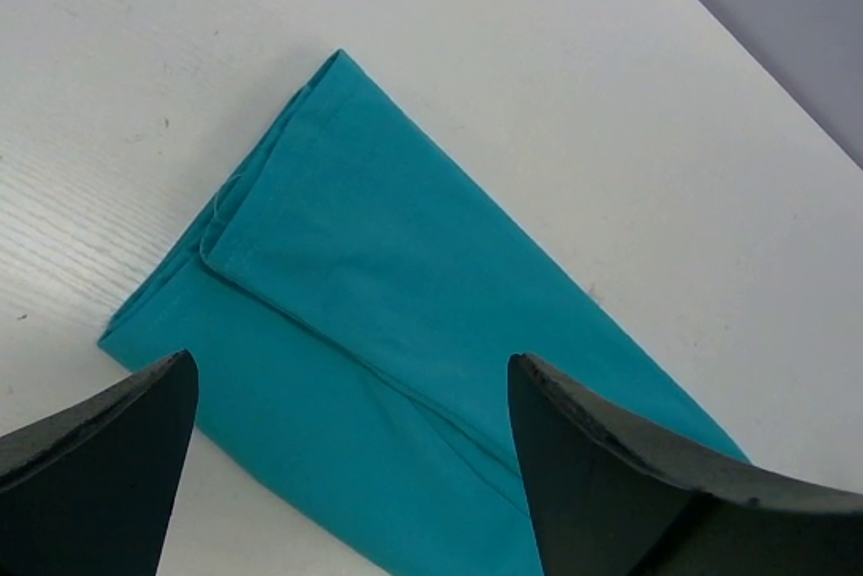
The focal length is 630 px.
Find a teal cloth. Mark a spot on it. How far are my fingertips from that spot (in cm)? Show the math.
Where the fingertips would meet: at (353, 366), depth ≈ 14.9 cm
Teal cloth: at (351, 294), depth ≈ 33.0 cm
Ahead = object depth - fingertip depth = 33.0 - 14.9 = 18.1 cm
Right of the fingertips ≈ -0.7 cm
Down from the fingertips ≈ -1.7 cm
Straight-line distance = √(ahead² + right² + down²) = √(18.1² + (-0.7)² + (-1.7)²) = 18.2 cm
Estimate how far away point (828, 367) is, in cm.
53.8
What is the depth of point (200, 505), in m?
0.30
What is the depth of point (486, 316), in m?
0.37
